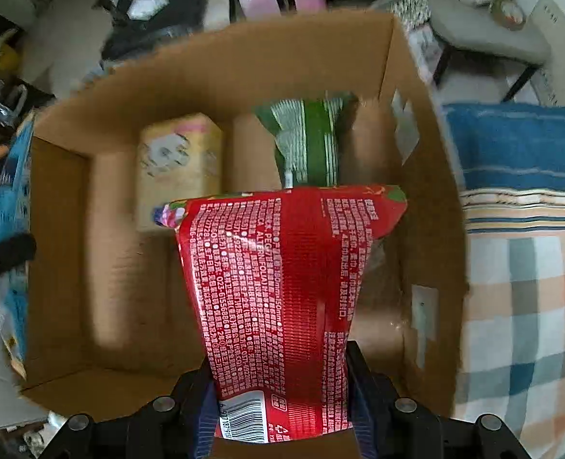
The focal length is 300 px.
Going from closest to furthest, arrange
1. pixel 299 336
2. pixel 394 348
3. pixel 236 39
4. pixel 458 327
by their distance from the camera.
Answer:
1. pixel 299 336
2. pixel 458 327
3. pixel 236 39
4. pixel 394 348

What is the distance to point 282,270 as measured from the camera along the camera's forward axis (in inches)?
3.24

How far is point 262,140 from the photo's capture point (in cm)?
24.4

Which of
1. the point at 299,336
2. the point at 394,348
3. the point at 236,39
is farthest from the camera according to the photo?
the point at 394,348

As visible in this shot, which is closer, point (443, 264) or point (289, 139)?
point (443, 264)

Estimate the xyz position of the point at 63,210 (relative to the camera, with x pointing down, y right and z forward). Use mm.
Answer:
(-28, -228, 250)

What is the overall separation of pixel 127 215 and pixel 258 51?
0.190 metres

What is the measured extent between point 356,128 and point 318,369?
19.9 cm

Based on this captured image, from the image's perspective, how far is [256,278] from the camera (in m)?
0.083

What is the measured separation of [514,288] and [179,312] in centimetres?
28.5

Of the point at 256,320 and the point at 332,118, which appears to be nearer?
the point at 256,320

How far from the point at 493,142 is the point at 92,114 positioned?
35.2 centimetres

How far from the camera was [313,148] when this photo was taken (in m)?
0.182

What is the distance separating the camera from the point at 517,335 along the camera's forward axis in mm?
179

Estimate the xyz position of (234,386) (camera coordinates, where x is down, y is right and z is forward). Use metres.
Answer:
(0.052, -0.016, 0.088)

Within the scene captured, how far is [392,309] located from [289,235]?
0.156m

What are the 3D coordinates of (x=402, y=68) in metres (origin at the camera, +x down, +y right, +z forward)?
(-0.101, 0.072, 0.152)

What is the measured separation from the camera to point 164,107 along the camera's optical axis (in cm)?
22.7

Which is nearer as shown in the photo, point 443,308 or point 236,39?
point 443,308

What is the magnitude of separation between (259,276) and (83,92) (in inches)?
8.56

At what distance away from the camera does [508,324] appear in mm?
183

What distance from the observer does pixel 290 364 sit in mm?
86

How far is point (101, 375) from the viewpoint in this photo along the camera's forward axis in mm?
224
